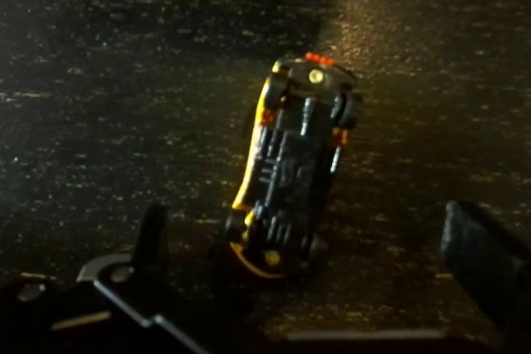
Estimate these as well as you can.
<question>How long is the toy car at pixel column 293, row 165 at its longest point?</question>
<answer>7.4 cm</answer>
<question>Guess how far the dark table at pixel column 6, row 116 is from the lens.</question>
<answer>17.7 cm</answer>
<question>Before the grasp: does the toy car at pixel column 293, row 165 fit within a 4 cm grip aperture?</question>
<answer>Yes</answer>
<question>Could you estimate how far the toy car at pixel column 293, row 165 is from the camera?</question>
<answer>16.1 cm</answer>
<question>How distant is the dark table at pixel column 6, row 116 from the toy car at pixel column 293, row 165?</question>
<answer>9.9 cm</answer>
